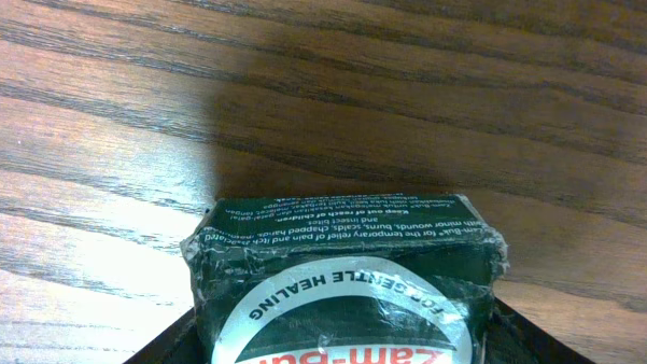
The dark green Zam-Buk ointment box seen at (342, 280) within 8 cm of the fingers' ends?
Yes
